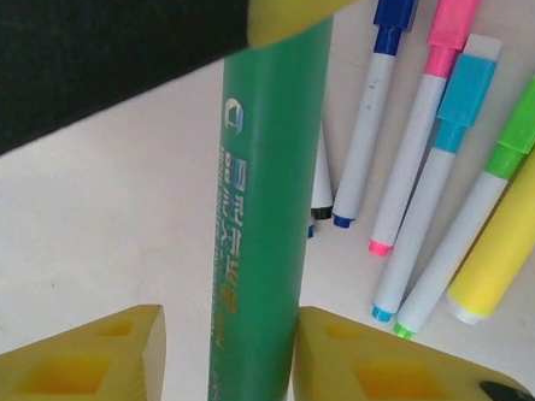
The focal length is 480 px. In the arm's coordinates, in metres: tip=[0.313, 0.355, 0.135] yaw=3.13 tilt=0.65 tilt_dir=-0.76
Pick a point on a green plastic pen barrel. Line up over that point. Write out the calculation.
Green plastic pen barrel: pixel (263, 219)
Where the gripper would land: (228, 328)
Gap right in the image ≈ 0.014 m
Gap up in the image ≈ 0.025 m
Image right, in the arm's axes = (cos(yaw), sin(yaw)) = (cos(3.13), sin(3.13)) = (-1.000, 0.012)
Image up, in the arm's axes = (-sin(yaw), cos(yaw)) = (-0.012, -1.000)
Move = gap right × image right + gap up × image up = 0.014 × (-1.000, 0.012) + 0.025 × (-0.012, -1.000) = (-0.014, -0.025) m
Goal = tip + move = (0.313, 0.355) + (-0.014, -0.025) = (0.299, 0.330) m
Distance to move = √((-0.014)² + (-0.025)²) = 0.029 m
Already lined up (within 0.02 m)? 0.029 ≥ 0.02, so no
